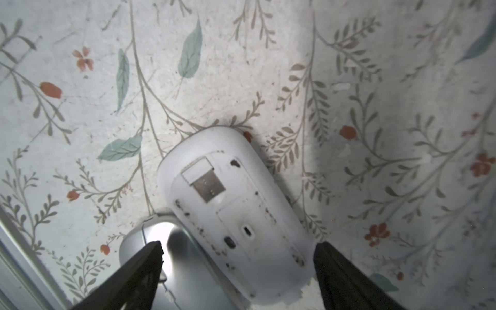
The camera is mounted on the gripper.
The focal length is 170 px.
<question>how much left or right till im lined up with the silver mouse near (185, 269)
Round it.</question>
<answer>I'd say 4 cm to the left.</answer>
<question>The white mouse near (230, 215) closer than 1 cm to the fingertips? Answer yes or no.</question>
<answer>No</answer>
